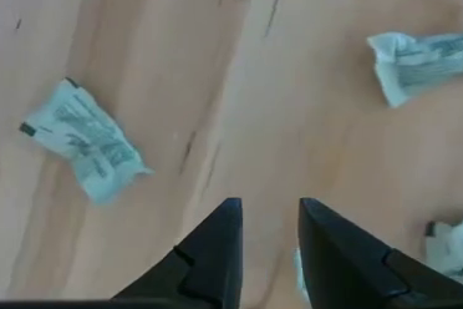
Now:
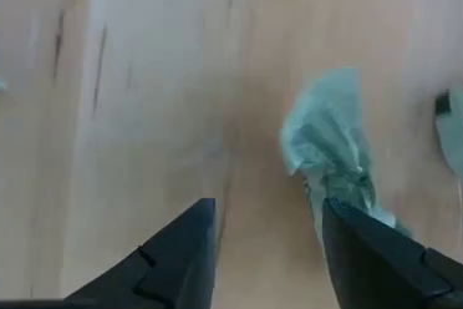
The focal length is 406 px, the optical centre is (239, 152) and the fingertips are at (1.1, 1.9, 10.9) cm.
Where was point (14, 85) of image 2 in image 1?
[157, 174]
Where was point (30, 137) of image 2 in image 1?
[161, 209]
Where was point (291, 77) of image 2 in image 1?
[330, 195]
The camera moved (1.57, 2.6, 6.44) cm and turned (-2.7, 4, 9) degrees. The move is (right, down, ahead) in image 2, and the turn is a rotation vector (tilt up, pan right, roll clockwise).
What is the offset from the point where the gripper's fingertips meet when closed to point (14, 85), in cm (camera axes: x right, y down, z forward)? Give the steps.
Same point in image 1: (157, 174)
Lens distortion: small
With the camera's turn undone = (157, 174) rotated by (2.7, -4, -9) degrees = (130, 170)
Parallax in x = 130 - 14 = 116 px
Pixels from centre = 130 - 239 = -109 px
Depth = (focal length * move right - pixels from centre * move ahead) / parallax = (406 * 1.57 - (-109) * 6.44) / 116 = (637.42 - (-701.96)) / 116 = 1339.38 / 116 = 11.5 cm
Right of the camera = (x - centre x) * depth / focal length = (14 - 239) * 11.5 / 406 = -6.4 cm
Down from the camera = (y - centre y) * depth / focal length = (85 - 152) * 11.5 / 406 = -1.9 cm
From the fingertips = (right, down, depth) - fingertips = (-6.4, -1.9, 11.5) - (1.1, 1.9, 10.9) = (-7.5, -3.8, 0.6) cm
Would closing now pinch that exact spot? no
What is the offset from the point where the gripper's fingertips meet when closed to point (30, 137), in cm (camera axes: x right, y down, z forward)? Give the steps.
Same point in image 1: (161, 209)
Lens distortion: small
With the camera's turn undone = (161, 209) rotated by (2.7, -4, -9) degrees = (140, 204)
Parallax in x = 140 - 30 = 110 px
Pixels from centre = 140 - 239 = -99 px
Depth = (focal length * move right - pixels from centre * move ahead) / parallax = (406 * 1.57 - (-99) * 6.44) / 110 = (637.42 - (-637.56)) / 110 = 1274.98 / 110 = 11.6 cm
Right of the camera = (x - centre x) * depth / focal length = (30 - 239) * 11.6 / 406 = -6.0 cm
Down from the camera = (y - centre y) * depth / focal length = (137 - 152) * 11.6 / 406 = -0.4 cm
From the fingertips = (right, down, depth) - fingertips = (-6.0, -0.4, 11.6) - (1.1, 1.9, 10.9) = (-7.1, -2.3, 0.7) cm
Would closing now pinch that exact spot? no
